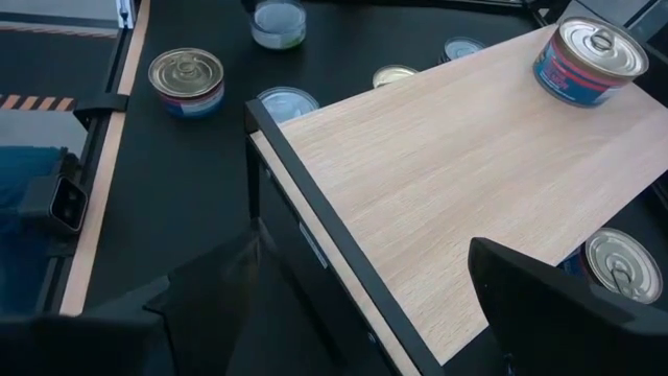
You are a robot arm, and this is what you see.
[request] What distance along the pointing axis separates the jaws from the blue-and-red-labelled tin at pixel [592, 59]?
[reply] ~232 millimetres
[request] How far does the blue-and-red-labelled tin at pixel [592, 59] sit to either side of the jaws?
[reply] right by 223 millimetres
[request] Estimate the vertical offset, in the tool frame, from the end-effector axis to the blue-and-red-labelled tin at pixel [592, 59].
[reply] up by 61 millimetres
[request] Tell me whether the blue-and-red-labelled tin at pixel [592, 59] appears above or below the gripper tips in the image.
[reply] above
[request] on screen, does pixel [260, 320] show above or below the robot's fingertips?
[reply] below
